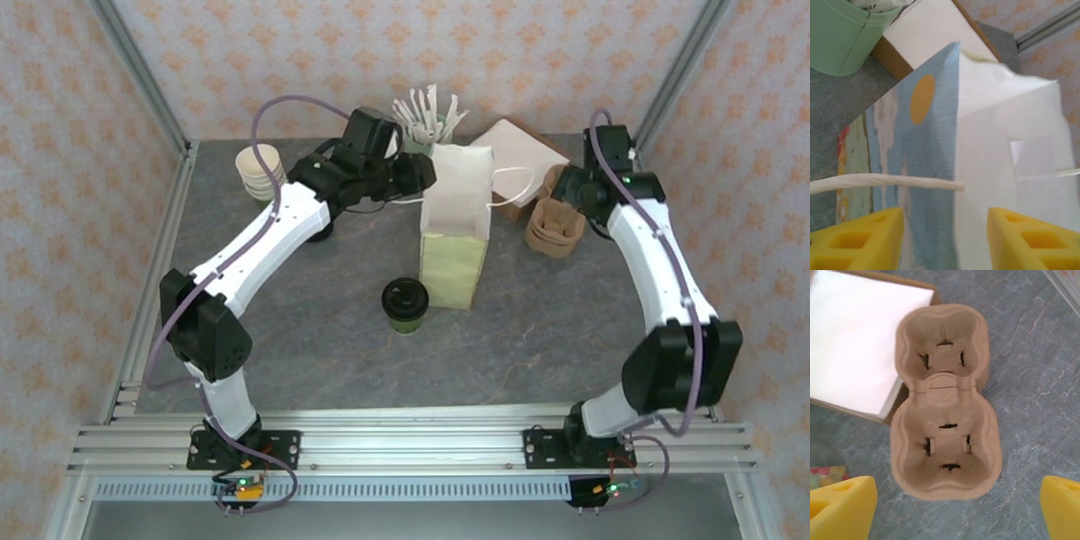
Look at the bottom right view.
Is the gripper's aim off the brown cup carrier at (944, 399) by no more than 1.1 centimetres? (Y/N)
N

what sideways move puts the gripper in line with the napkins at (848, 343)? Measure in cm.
Left: 15.7 centimetres

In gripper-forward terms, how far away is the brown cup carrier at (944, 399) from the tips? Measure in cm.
Approximately 13.6 centimetres

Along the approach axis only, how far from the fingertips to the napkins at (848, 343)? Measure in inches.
Approximately 9.9 inches

